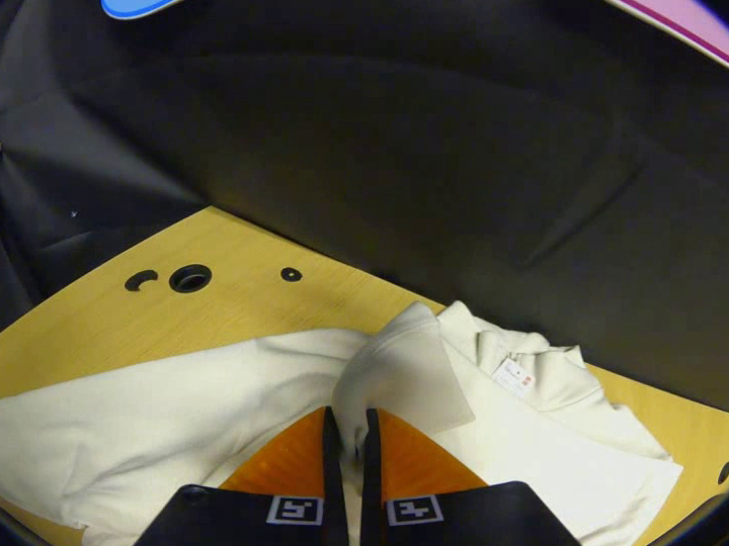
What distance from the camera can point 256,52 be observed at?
0.170 meters

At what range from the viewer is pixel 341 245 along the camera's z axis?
0.359 m

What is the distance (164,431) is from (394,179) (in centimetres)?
29.1

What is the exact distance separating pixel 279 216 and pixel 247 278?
93 mm

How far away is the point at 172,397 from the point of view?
224 mm

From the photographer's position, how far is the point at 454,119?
6.44 inches

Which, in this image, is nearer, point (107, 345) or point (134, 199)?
point (107, 345)

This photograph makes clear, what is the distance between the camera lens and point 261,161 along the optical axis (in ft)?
0.942

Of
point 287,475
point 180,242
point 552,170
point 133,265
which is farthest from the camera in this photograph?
point 180,242

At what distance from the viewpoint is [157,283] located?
343 millimetres

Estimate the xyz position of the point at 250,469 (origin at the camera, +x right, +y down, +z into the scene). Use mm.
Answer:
(-36, 74, 84)

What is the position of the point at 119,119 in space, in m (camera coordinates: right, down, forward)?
(-0.351, -0.252, 0.320)

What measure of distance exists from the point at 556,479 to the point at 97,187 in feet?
2.358

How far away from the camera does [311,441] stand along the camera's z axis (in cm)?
10.8

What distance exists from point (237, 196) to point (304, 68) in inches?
9.93

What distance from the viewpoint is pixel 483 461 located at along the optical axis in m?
0.178

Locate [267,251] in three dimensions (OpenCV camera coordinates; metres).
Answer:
(-0.126, -0.032, 0.411)

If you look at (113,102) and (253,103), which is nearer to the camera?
(253,103)

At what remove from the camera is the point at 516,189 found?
0.184 metres

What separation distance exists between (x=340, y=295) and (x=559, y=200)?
0.828 feet

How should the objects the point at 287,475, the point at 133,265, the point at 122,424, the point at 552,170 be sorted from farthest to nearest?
the point at 133,265 > the point at 122,424 > the point at 552,170 > the point at 287,475

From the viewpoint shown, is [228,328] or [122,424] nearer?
[122,424]

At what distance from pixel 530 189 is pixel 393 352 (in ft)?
0.454
